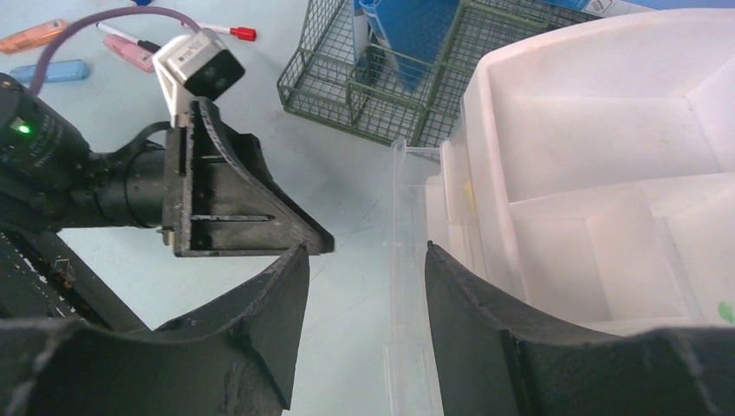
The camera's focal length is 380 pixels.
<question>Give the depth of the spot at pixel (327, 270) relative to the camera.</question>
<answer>40.0 cm</answer>
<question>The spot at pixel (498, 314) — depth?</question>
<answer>8.1 cm</answer>
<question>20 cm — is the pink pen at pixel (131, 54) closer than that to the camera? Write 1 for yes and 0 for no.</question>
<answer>0</answer>
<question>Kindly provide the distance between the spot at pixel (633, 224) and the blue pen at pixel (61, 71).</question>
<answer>61.7 cm</answer>
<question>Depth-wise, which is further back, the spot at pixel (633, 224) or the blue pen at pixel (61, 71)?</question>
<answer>the blue pen at pixel (61, 71)</answer>
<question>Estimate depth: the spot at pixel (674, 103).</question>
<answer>24.6 cm</answer>
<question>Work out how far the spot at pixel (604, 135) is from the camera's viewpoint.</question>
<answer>23.9 cm</answer>
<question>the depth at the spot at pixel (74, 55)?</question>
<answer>49.2 cm</answer>
